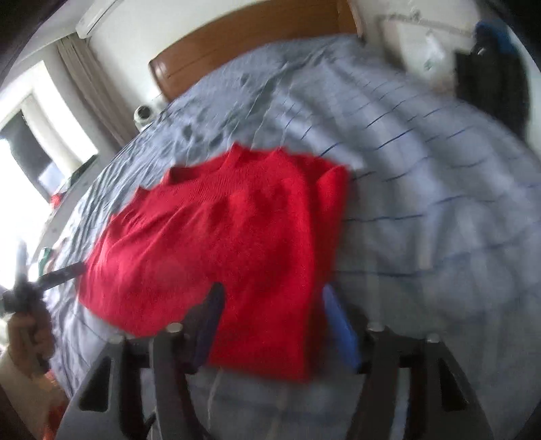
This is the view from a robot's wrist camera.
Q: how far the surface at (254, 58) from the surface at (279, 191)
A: 122.7 cm
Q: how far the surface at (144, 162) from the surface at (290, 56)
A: 96.3 cm
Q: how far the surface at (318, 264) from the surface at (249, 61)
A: 130.7 cm
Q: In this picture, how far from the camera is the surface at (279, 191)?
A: 20.0 cm
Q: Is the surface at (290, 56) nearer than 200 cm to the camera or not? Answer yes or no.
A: Yes
